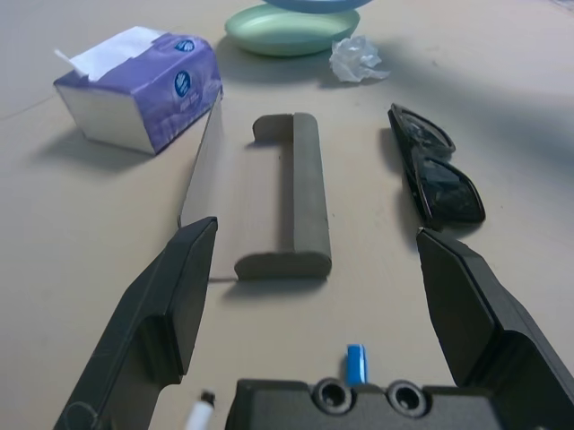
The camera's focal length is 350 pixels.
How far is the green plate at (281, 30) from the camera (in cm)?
50.5
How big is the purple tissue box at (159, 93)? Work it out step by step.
True size ≈ 14.9 cm
Edges: (79, 126), (217, 70)
Size in pixels = √((217 - 79)² + (126 - 70)²) = 149 px
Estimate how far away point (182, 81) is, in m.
0.33
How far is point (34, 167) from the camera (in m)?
0.33
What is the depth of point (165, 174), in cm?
31.2
